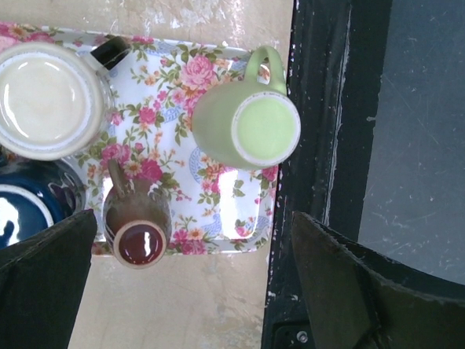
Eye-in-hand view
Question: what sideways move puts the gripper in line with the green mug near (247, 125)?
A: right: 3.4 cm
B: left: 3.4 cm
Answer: A: right: 3.4 cm

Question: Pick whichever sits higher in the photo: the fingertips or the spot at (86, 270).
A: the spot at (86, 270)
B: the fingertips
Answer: B: the fingertips

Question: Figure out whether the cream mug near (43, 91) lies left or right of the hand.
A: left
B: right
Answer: A: left

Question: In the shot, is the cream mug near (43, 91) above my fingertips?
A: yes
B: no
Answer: A: yes

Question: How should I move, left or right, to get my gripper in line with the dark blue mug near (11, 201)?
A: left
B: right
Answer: A: left

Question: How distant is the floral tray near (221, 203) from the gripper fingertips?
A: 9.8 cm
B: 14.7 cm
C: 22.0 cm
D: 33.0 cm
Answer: C: 22.0 cm

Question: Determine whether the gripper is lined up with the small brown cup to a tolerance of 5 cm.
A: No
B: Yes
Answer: A: No

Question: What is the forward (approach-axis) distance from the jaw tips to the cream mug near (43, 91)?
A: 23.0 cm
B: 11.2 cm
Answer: B: 11.2 cm

